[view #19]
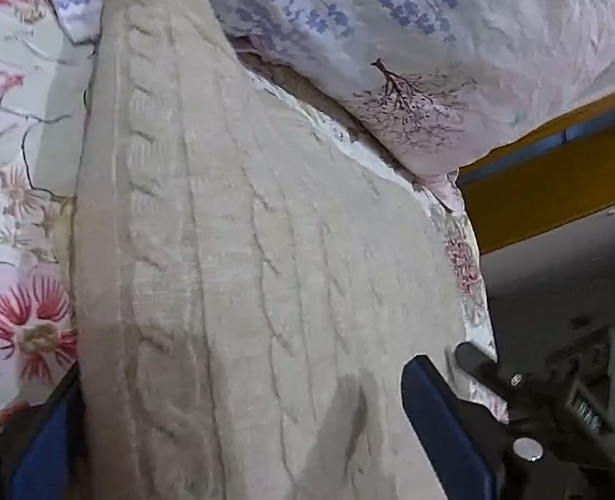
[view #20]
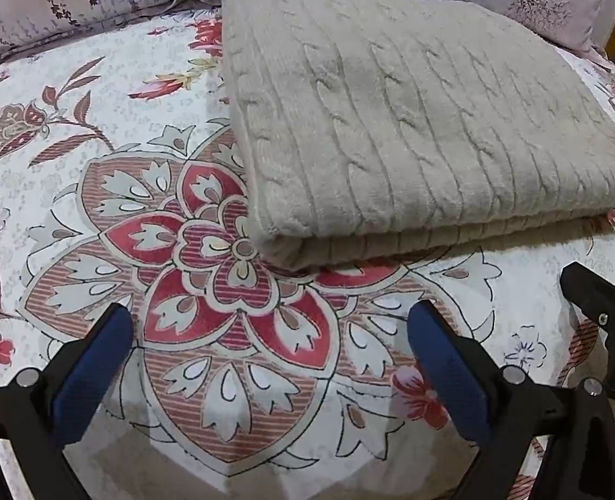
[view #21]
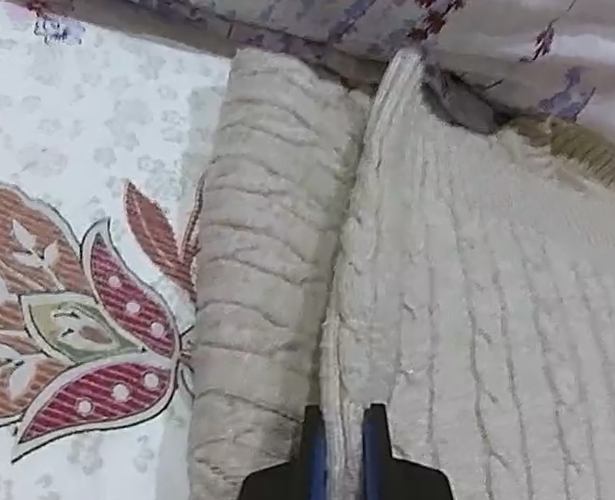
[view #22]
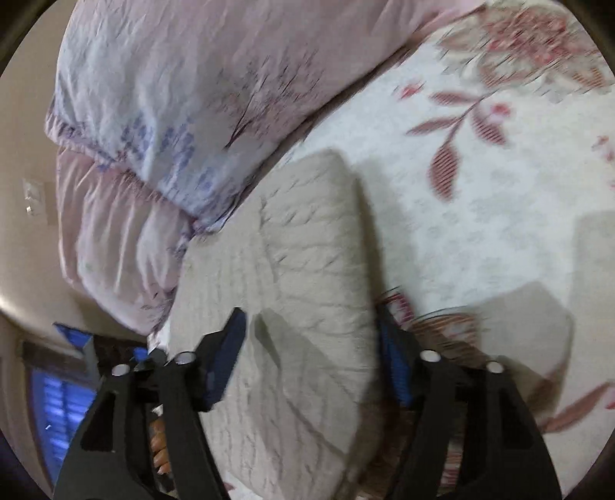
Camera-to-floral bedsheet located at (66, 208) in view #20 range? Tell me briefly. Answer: Close to 13.2 centimeters.
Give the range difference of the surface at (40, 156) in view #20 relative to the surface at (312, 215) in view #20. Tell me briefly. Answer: 4.0 centimeters farther.
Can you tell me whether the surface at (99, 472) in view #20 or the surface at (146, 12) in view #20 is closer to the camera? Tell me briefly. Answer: The closer one is the surface at (99, 472) in view #20.
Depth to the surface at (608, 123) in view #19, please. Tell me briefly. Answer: About 134.7 centimeters.
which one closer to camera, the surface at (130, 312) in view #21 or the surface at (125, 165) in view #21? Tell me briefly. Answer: I'd say the surface at (130, 312) in view #21.
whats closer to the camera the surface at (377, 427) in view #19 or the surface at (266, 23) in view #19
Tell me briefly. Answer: That's the surface at (377, 427) in view #19.
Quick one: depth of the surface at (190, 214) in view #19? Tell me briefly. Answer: It's 10.4 centimeters away.
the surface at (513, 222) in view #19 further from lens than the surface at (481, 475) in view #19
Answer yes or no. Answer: Yes.
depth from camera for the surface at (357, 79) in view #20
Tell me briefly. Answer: Somewhere near 12.2 centimeters.
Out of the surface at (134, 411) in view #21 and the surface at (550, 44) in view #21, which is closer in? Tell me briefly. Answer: the surface at (134, 411) in view #21
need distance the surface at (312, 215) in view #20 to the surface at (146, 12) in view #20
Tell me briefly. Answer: My estimate is 29.4 centimeters.
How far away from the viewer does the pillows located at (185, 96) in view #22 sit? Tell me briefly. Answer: Approximately 16.9 centimeters.
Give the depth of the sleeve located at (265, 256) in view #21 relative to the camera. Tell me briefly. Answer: Somewhere near 15.2 centimeters.
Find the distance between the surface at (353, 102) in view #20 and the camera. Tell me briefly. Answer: Roughly 11.9 centimeters.
